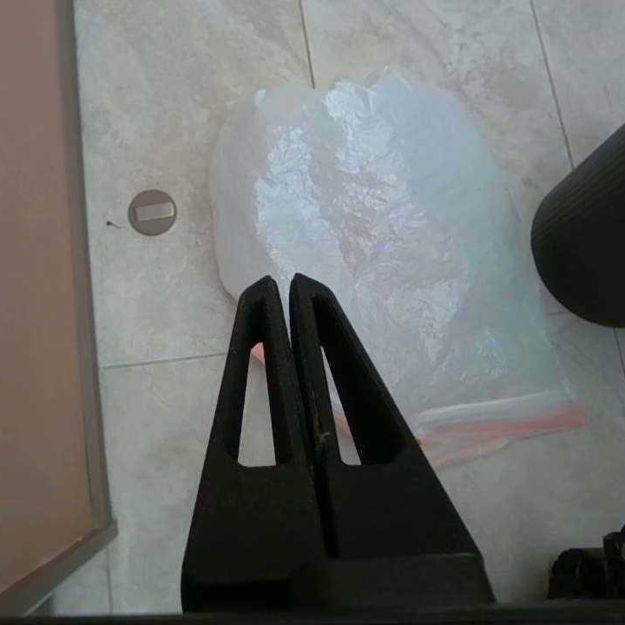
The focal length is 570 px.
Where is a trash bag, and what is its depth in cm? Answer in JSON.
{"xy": [363, 202], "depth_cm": 54.0}
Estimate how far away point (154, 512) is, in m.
0.624
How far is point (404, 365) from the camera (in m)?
0.536
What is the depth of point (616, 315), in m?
0.601
